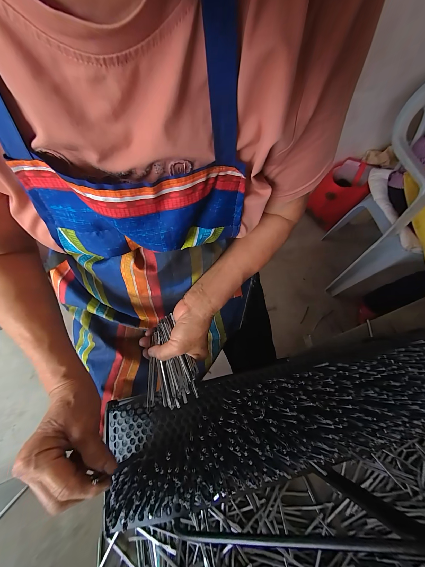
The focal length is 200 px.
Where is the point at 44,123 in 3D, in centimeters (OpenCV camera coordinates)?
(-11.1, -10.5, 13.5)

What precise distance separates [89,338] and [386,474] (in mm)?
587

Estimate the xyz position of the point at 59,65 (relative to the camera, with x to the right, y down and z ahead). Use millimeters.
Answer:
(-89, -127, 119)

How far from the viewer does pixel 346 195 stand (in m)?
1.133

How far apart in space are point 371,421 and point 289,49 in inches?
16.16

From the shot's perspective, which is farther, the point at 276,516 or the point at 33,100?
the point at 276,516

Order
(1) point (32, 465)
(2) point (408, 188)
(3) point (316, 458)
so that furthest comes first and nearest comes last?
(2) point (408, 188)
(3) point (316, 458)
(1) point (32, 465)

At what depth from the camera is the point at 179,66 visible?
0.414 ft

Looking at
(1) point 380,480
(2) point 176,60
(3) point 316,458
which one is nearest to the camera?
(2) point 176,60

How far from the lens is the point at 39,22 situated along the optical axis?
0.339ft

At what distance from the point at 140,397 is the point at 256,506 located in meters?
0.243

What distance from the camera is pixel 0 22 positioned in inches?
4.08

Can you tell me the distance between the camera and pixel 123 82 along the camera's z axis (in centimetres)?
12.7

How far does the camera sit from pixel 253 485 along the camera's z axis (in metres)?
0.327

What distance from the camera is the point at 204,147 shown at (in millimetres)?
169

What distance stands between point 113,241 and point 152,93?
138mm

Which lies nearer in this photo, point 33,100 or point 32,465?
point 33,100

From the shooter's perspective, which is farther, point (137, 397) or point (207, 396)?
point (137, 397)

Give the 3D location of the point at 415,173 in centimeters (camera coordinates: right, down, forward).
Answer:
(61.9, -33.6, 62.7)

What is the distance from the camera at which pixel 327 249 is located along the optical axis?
1.177 m

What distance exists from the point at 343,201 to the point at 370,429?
3.928 ft

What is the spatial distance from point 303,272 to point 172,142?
3.637 ft

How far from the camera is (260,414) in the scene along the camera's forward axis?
28.0cm
